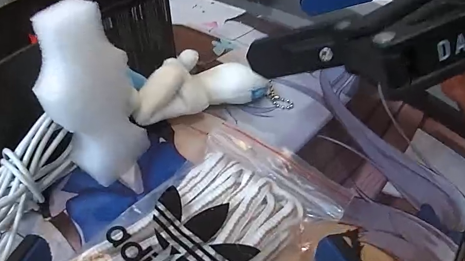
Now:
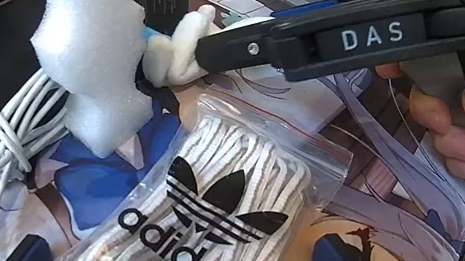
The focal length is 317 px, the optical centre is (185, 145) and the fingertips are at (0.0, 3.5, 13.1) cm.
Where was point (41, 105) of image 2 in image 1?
[48, 144]
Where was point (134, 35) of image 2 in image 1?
[121, 78]
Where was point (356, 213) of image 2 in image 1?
[344, 216]
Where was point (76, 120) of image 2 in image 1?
[81, 155]
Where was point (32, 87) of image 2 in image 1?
[38, 129]
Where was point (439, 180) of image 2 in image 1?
[432, 174]
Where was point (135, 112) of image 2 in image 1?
[132, 144]
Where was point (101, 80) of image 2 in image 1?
[96, 120]
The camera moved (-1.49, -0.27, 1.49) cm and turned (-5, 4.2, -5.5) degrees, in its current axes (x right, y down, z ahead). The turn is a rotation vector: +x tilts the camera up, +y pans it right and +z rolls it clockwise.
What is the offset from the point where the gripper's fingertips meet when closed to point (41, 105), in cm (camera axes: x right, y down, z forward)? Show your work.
Same point in image 1: (48, 144)
Lens distortion: large, but it has little effect on this depth
With the camera's turn undone = (48, 144) rotated by (5, -4.2, 5.5) degrees = (21, 101)
Parallax in x = 21 - 41 = -20 px
Pixels from centre = 21 - 185 = -164 px
Depth = (focal length × move right - pixels from centre × move ahead) / parallax = (317 × (-1.49) - (-164) × 1.49) / (-20) = (-472.33 - (-244.36)) / (-20) = -227.97 / (-20) = 11.4 cm
Right of the camera ≈ -5.6 cm
Down from the camera ≈ -1.6 cm
Offset = (right, down, depth) - fingertips = (-5.6, -1.6, 11.4) - (0.0, 3.5, 13.1) = (-5.6, -5.1, -1.7) cm
Is that point where the fingertips would close? no
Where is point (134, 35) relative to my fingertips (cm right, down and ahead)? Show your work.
Same point in image 1: (121, 78)
Lens distortion: small
With the camera's turn undone = (121, 78) rotated by (5, -4.2, 5.5) degrees = (103, 40)
Parallax in x = 103 - 134 = -31 px
Pixels from centre = 103 - 185 = -82 px
Depth = (focal length × move right - pixels from centre × move ahead) / parallax = (317 × (-1.49) - (-82) × 1.49) / (-31) = (-472.33 - (-122.18)) / (-31) = -350.15 / (-31) = 11.3 cm
Right of the camera ≈ -1.9 cm
Down from the camera ≈ -4.1 cm
Offset = (right, down, depth) - fingertips = (-1.9, -4.1, 11.3) - (0.0, 3.5, 13.1) = (-1.9, -7.6, -1.8) cm
Is that point where the fingertips would close? no
